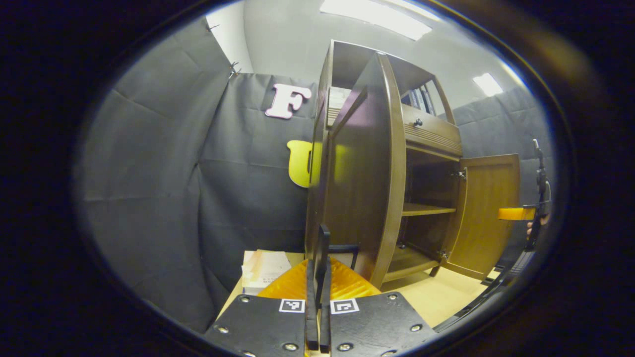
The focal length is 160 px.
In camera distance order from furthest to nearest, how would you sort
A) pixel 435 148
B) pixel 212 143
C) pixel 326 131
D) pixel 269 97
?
pixel 269 97 > pixel 212 143 > pixel 435 148 > pixel 326 131

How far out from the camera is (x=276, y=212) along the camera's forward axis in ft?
2.88

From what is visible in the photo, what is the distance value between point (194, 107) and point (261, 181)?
25.02 inches

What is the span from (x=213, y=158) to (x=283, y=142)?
0.45 meters

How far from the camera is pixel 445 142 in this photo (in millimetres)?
460

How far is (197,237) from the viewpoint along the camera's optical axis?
1.907 ft

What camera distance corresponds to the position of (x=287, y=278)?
94 mm

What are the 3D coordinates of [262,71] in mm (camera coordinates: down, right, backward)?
(-2135, -969, -1978)

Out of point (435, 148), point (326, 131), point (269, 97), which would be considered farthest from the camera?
point (269, 97)

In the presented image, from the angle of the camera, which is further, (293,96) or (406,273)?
(293,96)

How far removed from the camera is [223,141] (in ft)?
2.58

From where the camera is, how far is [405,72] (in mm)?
583

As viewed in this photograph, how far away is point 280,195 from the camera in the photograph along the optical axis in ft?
2.94

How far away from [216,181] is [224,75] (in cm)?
86.0

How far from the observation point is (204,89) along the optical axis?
1.928ft

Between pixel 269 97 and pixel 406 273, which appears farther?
pixel 269 97

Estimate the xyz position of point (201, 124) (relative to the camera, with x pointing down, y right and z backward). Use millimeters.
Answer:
(-346, -645, -642)

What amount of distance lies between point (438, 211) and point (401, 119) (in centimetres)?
55.0

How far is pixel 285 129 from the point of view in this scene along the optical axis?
0.97m

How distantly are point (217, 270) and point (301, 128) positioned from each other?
1.19 meters

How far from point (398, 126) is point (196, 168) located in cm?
89.3

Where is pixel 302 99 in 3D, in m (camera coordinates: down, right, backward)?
(-0.687, -0.116, -1.043)

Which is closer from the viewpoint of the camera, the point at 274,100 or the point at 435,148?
the point at 435,148
